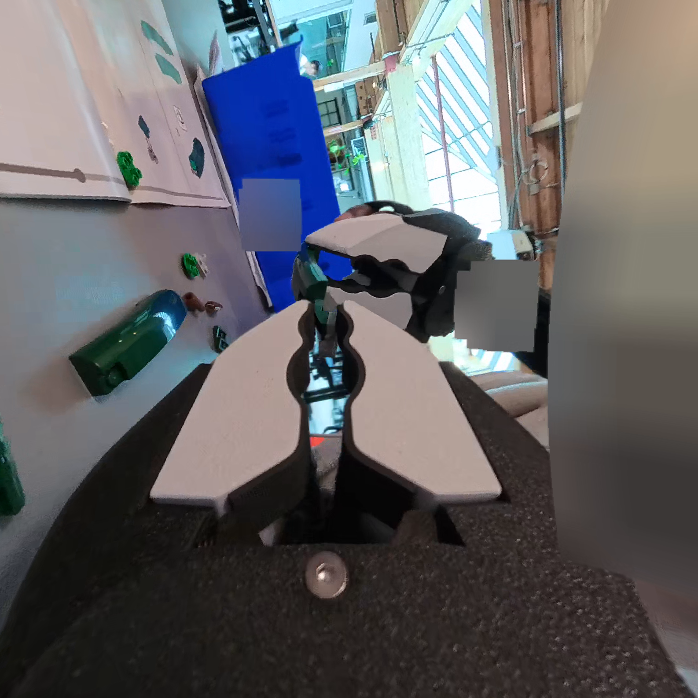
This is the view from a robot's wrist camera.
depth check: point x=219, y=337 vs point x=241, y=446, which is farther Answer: point x=219, y=337
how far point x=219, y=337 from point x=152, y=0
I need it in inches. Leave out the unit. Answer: 10.8
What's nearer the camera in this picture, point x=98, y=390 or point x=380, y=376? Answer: point x=380, y=376
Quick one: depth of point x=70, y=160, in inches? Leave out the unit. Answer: 4.8
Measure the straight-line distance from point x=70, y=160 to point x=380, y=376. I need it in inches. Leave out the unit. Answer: 5.5
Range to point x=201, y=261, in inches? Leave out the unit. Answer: 9.2
